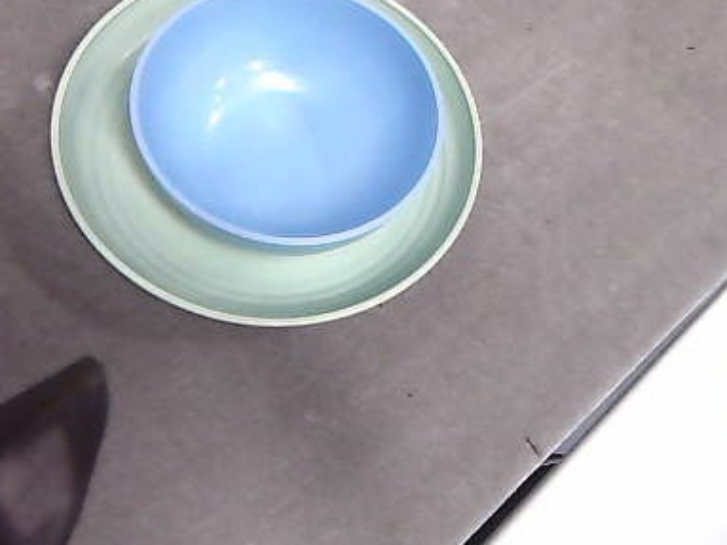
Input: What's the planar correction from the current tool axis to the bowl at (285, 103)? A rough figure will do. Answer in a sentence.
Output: The alignment correction needed for the bowl at (285, 103) in gripper coordinates is 7 centimeters to the left and 5 centimeters down.
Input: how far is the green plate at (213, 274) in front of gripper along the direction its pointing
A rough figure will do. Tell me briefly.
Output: 23 centimeters forward.
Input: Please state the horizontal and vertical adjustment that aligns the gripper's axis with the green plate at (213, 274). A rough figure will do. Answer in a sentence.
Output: You'd move 9 centimeters to the left and 11 centimeters down.
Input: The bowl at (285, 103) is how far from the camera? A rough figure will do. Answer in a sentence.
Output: That's 44 centimeters.
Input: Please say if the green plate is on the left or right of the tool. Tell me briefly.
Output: Easy: left.
